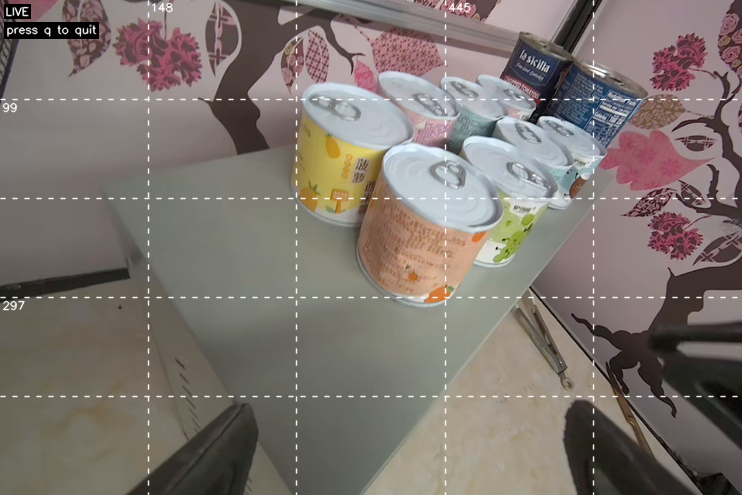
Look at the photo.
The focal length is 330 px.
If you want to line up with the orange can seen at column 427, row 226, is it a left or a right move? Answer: Right.
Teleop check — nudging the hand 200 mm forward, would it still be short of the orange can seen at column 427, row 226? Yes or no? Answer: No.
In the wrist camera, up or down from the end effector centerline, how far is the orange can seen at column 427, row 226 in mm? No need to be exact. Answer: 18 mm up.
